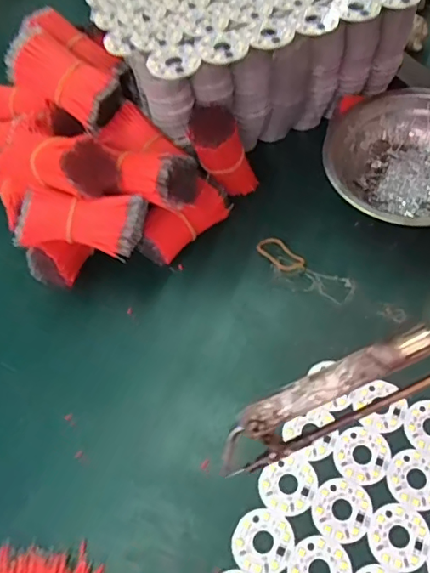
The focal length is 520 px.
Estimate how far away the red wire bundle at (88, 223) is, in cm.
33.0
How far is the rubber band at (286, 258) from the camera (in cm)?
36.8
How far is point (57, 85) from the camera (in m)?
0.339
